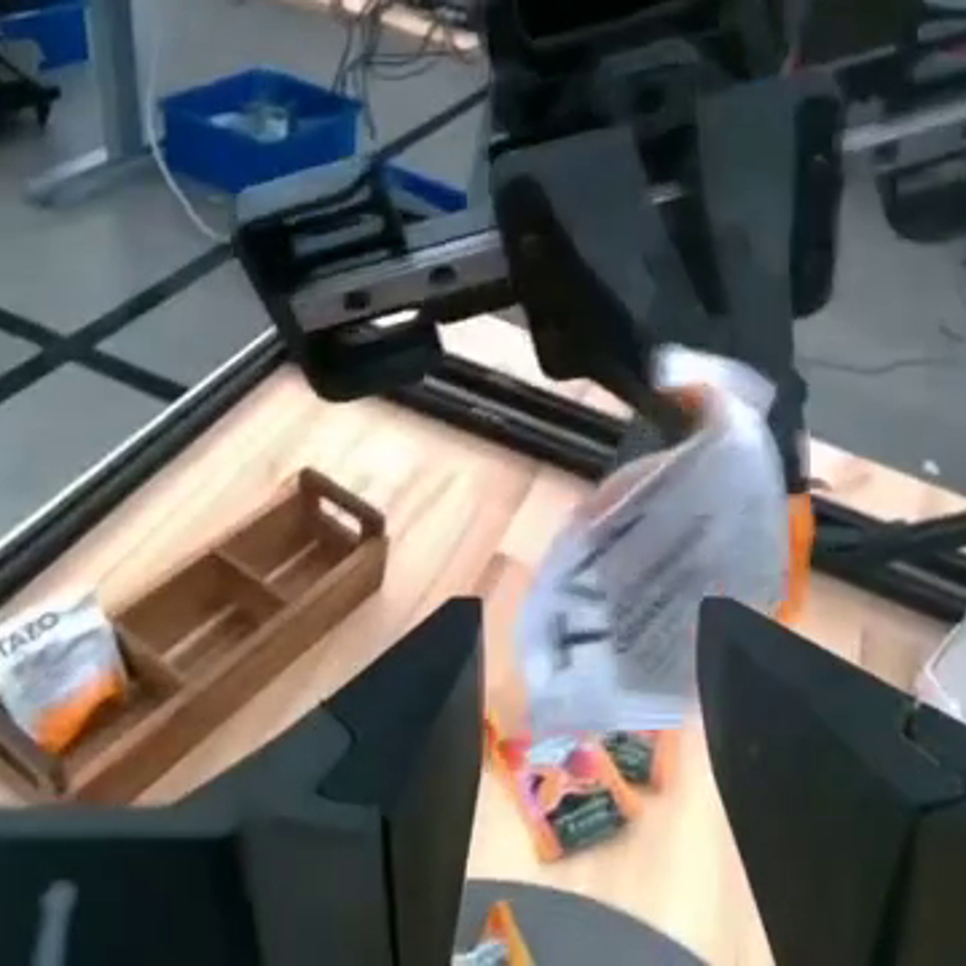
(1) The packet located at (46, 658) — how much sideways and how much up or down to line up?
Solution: left by 25.1 centimetres; down by 17.5 centimetres
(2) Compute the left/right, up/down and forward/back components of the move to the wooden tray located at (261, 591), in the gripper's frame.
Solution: left by 16.6 centimetres; down by 18.1 centimetres; forward by 37.6 centimetres
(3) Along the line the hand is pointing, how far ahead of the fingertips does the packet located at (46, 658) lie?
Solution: about 28.7 centimetres
